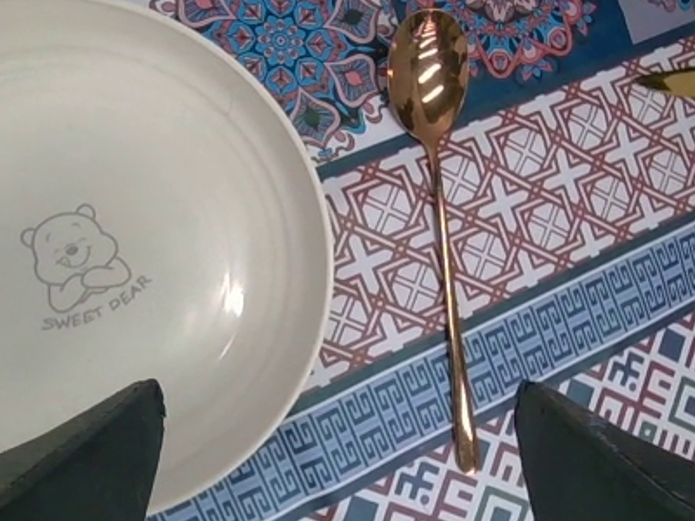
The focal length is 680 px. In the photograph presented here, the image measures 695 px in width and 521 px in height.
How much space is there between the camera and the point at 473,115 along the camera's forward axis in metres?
0.332

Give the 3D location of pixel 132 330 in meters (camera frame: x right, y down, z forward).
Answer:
(-0.089, 0.029, 0.281)

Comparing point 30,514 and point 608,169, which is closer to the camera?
point 30,514

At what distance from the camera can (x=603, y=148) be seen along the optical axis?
35.1 centimetres

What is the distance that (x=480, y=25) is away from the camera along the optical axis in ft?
1.101

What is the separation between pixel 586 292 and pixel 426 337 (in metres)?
0.090

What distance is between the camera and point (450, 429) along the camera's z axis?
1.058ft

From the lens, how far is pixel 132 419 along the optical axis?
126mm

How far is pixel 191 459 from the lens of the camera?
270 millimetres

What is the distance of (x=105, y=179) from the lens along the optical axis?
28.1 cm

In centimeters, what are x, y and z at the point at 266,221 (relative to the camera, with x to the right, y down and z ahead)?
(-3.4, -1.6, 29.3)

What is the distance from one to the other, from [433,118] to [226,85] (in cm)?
9.2

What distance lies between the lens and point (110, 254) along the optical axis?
0.280 m

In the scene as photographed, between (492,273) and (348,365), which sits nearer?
(348,365)

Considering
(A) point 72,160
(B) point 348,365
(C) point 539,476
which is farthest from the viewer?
(B) point 348,365

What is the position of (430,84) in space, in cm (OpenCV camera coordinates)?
(3.6, -7.6, 30.5)

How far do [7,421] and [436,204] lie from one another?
20.6cm

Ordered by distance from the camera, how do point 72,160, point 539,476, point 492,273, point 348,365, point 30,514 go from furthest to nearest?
point 492,273, point 348,365, point 72,160, point 539,476, point 30,514

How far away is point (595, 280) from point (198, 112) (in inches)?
8.23

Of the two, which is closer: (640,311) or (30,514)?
(30,514)

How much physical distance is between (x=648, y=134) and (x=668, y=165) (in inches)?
0.77

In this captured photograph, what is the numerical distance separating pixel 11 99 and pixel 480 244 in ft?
0.695

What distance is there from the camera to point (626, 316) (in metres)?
0.350
